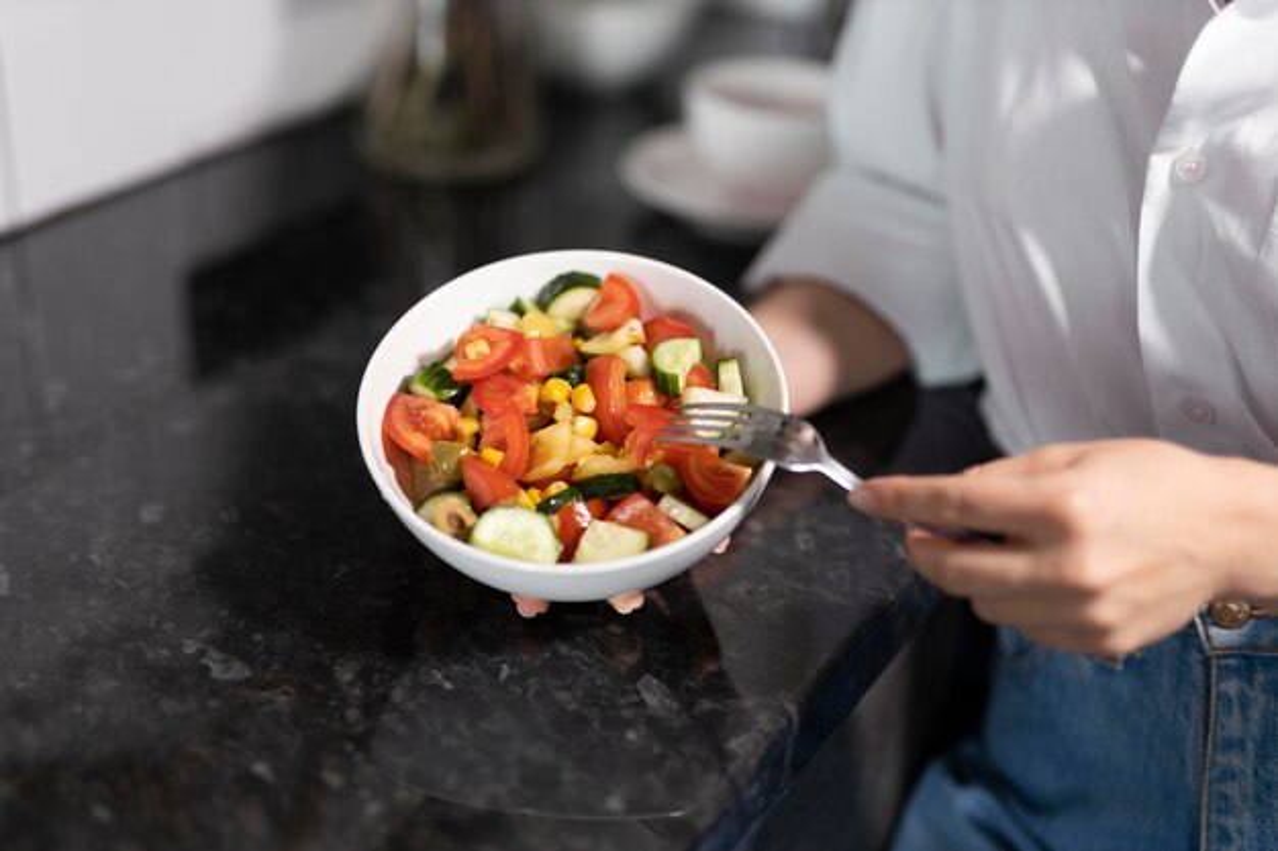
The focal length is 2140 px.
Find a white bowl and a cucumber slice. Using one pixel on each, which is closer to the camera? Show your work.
White bowl: at (527, 280), depth: about 89.8 cm
Cucumber slice: at (517, 535), depth: about 80.2 cm
Comparison: 80.2 < 89.8
Closer: cucumber slice
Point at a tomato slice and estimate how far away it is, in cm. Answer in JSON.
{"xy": [609, 396], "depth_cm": 84.6}
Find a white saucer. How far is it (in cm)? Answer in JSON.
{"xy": [695, 188], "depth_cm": 119.6}
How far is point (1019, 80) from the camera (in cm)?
96.2
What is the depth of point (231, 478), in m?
0.95
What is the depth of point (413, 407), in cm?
85.1
